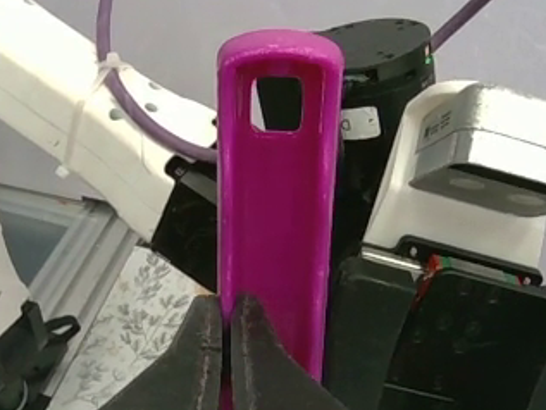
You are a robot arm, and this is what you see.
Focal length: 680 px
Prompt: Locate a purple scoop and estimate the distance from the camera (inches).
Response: (274, 207), 5 inches

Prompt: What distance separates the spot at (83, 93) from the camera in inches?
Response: 13

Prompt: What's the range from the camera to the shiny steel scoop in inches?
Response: not in this picture

